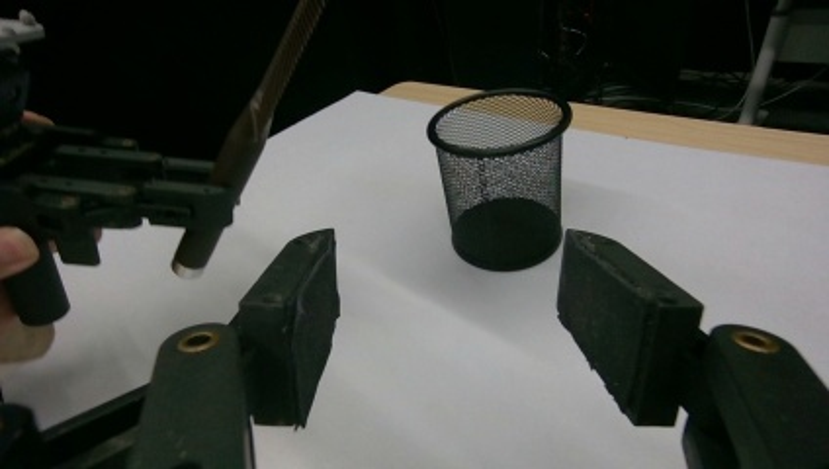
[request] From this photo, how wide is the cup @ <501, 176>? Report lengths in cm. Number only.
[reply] 7.4
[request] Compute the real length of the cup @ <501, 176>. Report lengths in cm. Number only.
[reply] 12.7
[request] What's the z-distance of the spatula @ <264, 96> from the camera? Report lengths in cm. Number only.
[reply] 19.5
